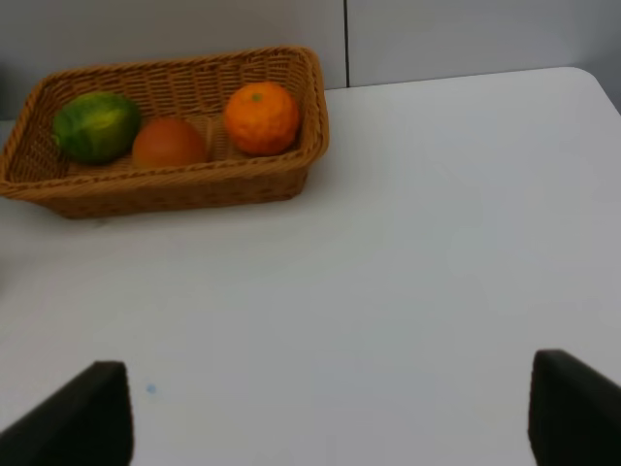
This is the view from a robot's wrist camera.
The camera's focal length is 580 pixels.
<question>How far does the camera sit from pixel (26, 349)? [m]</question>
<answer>0.47</answer>
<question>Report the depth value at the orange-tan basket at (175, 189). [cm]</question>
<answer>53</answer>
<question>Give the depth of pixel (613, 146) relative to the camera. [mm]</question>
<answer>592</answer>
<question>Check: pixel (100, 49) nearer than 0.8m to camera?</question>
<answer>yep</answer>
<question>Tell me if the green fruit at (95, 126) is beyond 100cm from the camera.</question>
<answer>nope</answer>
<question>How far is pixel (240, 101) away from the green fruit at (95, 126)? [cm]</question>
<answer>14</answer>
